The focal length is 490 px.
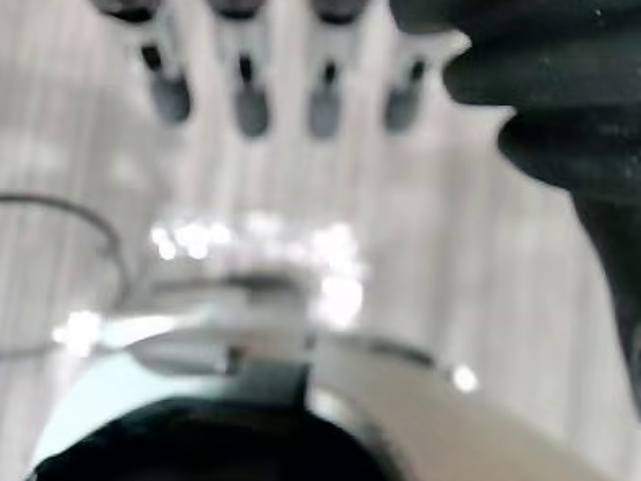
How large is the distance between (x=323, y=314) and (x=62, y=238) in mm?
321

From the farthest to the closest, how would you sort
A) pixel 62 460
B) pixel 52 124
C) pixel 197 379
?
pixel 52 124 → pixel 197 379 → pixel 62 460

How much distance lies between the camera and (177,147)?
1.879 feet

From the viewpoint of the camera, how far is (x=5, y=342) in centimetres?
52.4

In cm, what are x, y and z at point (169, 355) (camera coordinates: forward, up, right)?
(17.8, -4.3, -5.6)

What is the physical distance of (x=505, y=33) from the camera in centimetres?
6.4

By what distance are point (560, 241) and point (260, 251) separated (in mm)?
381

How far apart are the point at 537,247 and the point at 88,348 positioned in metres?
0.561

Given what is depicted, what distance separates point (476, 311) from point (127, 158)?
0.465 m

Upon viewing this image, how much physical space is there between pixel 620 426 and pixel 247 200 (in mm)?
545

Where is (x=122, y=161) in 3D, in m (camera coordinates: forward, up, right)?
(0.560, 0.094, -0.235)

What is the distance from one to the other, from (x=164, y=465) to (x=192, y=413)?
0.71 inches

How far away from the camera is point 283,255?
58.9 cm

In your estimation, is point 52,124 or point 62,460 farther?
point 52,124

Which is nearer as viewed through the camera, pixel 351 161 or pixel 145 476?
pixel 145 476

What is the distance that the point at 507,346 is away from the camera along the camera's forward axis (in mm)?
640

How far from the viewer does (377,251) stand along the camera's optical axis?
0.612m

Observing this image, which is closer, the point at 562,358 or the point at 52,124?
the point at 52,124

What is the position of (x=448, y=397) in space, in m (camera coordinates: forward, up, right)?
(0.188, -0.058, 0.047)

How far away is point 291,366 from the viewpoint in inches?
7.13

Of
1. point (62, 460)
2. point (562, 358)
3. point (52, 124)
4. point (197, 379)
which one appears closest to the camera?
point (62, 460)

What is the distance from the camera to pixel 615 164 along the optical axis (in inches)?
2.87

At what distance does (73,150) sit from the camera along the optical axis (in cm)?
55.2
